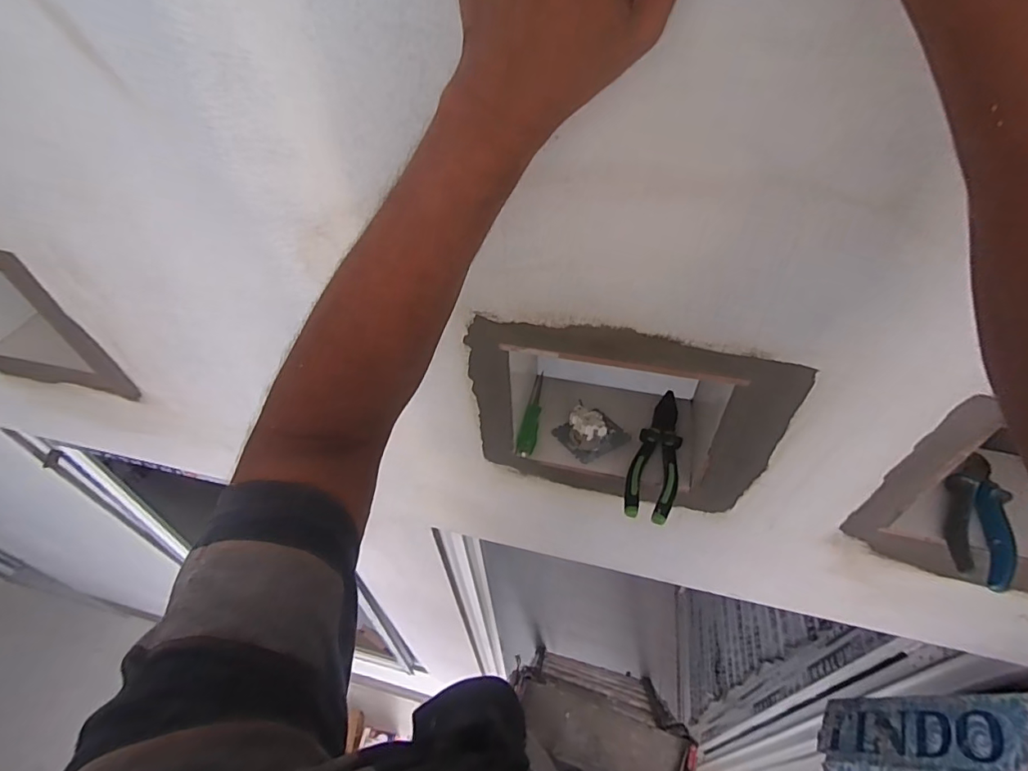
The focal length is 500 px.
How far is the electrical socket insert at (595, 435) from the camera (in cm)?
58.5
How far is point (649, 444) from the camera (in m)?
0.56
